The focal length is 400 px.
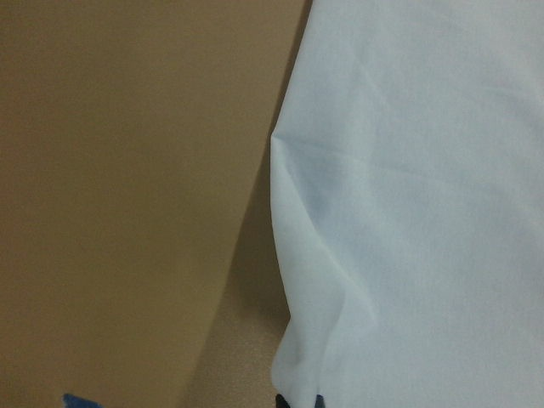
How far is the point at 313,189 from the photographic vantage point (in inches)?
7.75

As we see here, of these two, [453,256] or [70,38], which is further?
[453,256]

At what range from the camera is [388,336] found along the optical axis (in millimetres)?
201

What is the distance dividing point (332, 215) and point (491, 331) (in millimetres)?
108

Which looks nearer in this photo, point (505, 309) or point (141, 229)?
point (141, 229)

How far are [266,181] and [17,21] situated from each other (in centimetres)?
13.5

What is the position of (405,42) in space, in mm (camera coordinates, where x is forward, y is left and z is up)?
(204, -68, 85)

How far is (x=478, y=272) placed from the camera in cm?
21.0

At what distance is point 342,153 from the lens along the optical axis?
0.199 m

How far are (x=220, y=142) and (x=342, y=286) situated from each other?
92 millimetres

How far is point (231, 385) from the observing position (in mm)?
193

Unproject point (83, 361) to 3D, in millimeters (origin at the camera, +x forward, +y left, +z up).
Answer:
(183, 87, -72)

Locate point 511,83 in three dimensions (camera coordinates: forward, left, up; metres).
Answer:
(0.212, -0.129, 0.066)

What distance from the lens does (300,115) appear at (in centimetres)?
19.7

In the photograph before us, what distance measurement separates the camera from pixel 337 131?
19.9cm

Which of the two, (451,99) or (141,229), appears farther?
(451,99)

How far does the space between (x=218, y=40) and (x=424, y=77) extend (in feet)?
0.350

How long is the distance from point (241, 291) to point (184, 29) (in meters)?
0.129

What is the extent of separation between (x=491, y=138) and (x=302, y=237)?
0.116 metres

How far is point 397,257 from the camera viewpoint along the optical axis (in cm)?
20.3

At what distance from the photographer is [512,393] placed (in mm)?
213
